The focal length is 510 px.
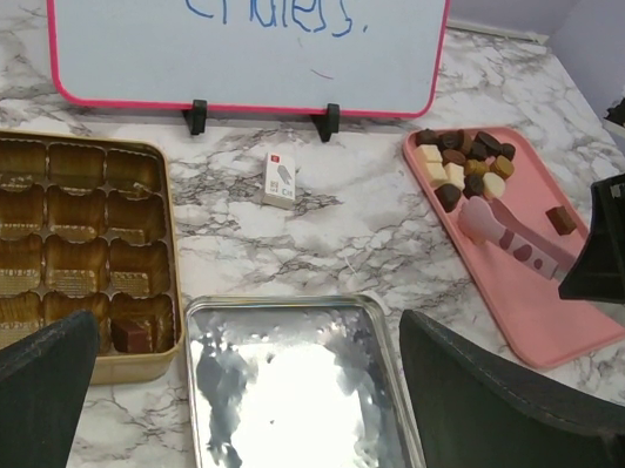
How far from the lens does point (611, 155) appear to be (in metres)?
0.830

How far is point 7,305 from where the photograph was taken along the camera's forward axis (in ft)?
1.038

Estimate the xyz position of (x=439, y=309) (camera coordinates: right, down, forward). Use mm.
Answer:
(126, 76, 518)

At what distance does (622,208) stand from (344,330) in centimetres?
24.0

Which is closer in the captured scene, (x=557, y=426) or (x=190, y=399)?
(x=557, y=426)

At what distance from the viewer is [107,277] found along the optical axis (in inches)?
14.52

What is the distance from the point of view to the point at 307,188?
20.90 inches

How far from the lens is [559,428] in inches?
2.78

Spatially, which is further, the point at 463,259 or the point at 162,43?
the point at 463,259

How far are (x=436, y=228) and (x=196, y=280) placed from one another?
0.286 metres

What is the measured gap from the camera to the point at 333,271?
1.602 feet

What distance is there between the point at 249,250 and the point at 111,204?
0.131 metres

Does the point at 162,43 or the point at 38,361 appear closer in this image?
the point at 38,361

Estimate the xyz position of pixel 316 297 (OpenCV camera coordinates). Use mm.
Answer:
(3, 58, 461)

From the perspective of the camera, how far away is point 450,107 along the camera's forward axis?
0.719 meters

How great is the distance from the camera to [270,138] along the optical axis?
0.548 metres

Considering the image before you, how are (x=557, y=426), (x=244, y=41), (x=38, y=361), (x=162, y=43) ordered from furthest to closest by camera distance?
(x=244, y=41), (x=162, y=43), (x=38, y=361), (x=557, y=426)

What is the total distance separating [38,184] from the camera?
351 millimetres

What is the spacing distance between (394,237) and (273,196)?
0.141m

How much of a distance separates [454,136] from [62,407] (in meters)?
0.607

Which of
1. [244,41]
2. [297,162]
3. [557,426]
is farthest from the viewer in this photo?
[297,162]

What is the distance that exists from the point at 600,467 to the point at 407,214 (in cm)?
51.6

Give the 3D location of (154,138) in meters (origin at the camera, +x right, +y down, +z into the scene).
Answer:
(-0.153, -0.092, 0.484)
